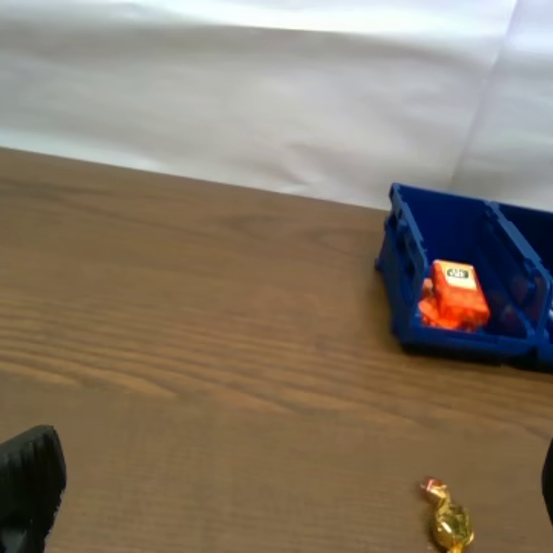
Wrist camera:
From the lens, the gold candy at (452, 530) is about 0.259 m away.
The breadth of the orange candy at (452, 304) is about 0.050 m.
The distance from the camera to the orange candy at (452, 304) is 0.388 m.
